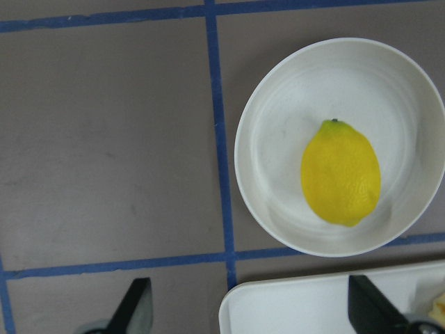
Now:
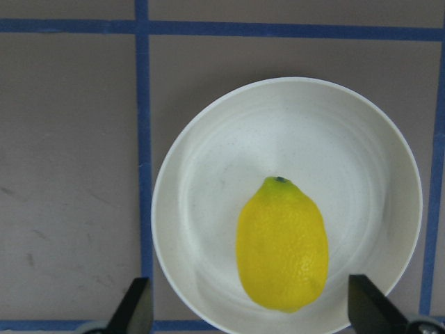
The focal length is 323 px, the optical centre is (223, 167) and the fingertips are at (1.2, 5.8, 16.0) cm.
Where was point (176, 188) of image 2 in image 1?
[248, 140]
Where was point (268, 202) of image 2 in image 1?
[329, 137]
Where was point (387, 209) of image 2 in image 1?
[419, 143]
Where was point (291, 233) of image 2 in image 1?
[351, 157]
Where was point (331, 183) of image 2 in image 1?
[372, 124]
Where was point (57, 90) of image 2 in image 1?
[145, 68]
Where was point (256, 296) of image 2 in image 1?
[325, 211]
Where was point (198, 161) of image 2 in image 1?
[263, 116]
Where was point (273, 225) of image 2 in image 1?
[336, 153]
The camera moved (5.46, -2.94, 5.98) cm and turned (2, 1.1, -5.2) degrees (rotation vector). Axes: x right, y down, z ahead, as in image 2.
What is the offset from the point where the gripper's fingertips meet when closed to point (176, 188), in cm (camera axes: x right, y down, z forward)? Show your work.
Same point in image 1: (248, 140)
Lens distortion: small
Without the rotation = (248, 140) rotated by (-2, -1.1, 5.2) degrees = (244, 153)
Parallax in x = 244 − 176 = 68 px
Pixels from centre = 244 − 223 = 21 px
Depth = (focal length × move right − pixels from centre × move ahead) ÷ parallax = (323 × 5.46 − 21 × 5.98) ÷ 68 = (1763.58 − 125.58) ÷ 68 = 1638 ÷ 68 = 24.1 cm
Right of the camera = (x − centre x) × depth ÷ focal length = (176 − 223) × 24.1 ÷ 323 = -3.5 cm
Down from the camera = (y − centre y) × depth ÷ focal length = (188 − 167) × 24.1 ÷ 323 = 1.6 cm
From the fingertips = (right, down, depth) − fingertips = (-3.5, 1.6, 24.1) − (1.2, 5.8, 16.0) = (-4.7, -4.2, 8.1) cm
Would the fingertips close on that exact spot? no
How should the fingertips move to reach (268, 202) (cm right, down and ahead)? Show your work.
Same point in image 1: (329, 137)
Lens distortion: small
Without the rotation = (329, 137) rotated by (-2, -1.1, 5.2) degrees = (324, 158)
Parallax in x = 324 − 268 = 56 px
Pixels from centre = 324 − 223 = 101 px
Depth = (focal length × move right − pixels from centre × move ahead) ÷ parallax = (323 × 5.46 − 101 × 5.98) ÷ 56 = (1763.58 − 603.98) ÷ 56 = 1159.6 ÷ 56 = 20.7 cm
Right of the camera = (x − centre x) × depth ÷ focal length = (268 − 223) × 20.7 ÷ 323 = 2.9 cm
Down from the camera = (y − centre y) × depth ÷ focal length = (202 − 167) × 20.7 ÷ 323 = 2.2 cm
From the fingertips = (right, down, depth) − fingertips = (2.9, 2.2, 20.7) − (1.2, 5.8, 16.0) = (1.7, -3.6, 4.7) cm
Would the fingertips close on that exact spot? no
